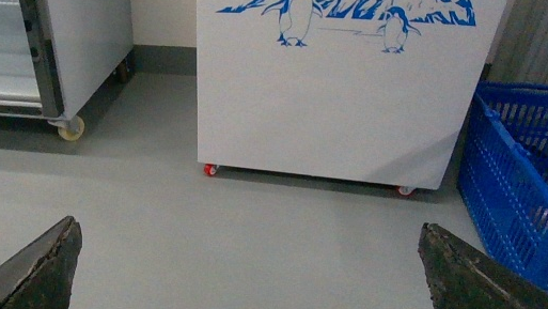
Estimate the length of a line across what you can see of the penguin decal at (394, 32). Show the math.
Actual size: about 5.6 cm
Edges: (383, 17), (403, 44)
Apparent size = sqrt((403 - 383)^2 + (44 - 17)^2) = 34 px
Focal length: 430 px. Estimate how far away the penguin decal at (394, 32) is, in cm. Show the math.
Distance = focal length * actual size / apparent size = 430 * 5.6 / 34 = 70.8 cm
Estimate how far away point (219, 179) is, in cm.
94.3
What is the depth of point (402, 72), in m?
0.725
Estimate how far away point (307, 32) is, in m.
0.724
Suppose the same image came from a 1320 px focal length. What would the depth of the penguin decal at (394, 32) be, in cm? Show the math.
Distance = focal length * actual size / apparent size = 1320 * 5.6 / 34 = 217.4 cm
